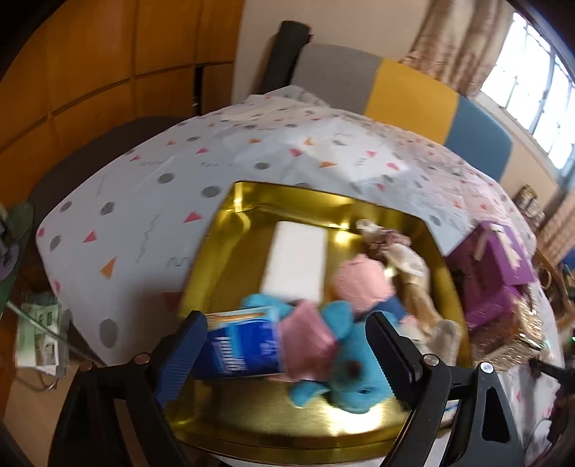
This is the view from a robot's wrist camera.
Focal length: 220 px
<question>So how far away from us is the gold tray seen at x=230, y=223 in this picture? [mm]</question>
<answer>roughly 279 mm</answer>
<question>So how far away from us is the counter seen at x=151, y=201 in this picture? [mm]</question>
<answer>roughly 300 mm</answer>
<question>So how far away from us is the blue tissue pack seen at x=241, y=348 in this picture? [mm]</question>
<answer>roughly 150 mm</answer>
<question>So how far away from us is the blue plush seen at x=345, y=381 in this picture? [mm]</question>
<answer>roughly 131 mm</answer>
<question>So how far away from us is the white block seen at x=295, y=262 in this picture? [mm]</question>
<answer>roughly 230 mm</answer>
<question>So how far away from us is the point at x=332, y=388 in this picture? [mm]</question>
<answer>roughly 143 mm</answer>
<question>which one closer to camera, the point at x=200, y=261 or the pink cloth seen at x=306, y=345?</question>
<answer>the pink cloth seen at x=306, y=345</answer>
